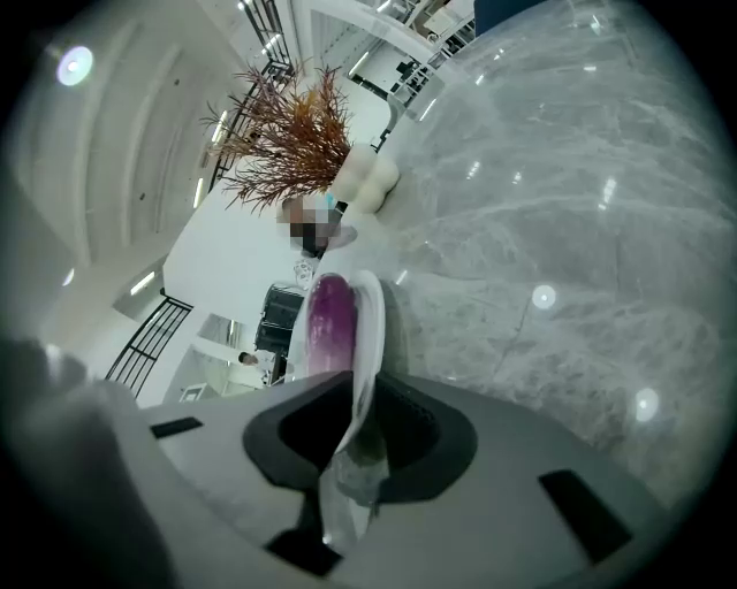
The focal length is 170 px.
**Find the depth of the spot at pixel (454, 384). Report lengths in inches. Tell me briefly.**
Approximately 3.1 inches.

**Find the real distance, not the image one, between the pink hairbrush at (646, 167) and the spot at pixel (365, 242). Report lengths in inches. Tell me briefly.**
This image doesn't seem to have a pink hairbrush in it.

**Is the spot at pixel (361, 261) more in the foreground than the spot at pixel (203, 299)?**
yep

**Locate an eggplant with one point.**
(327, 327)

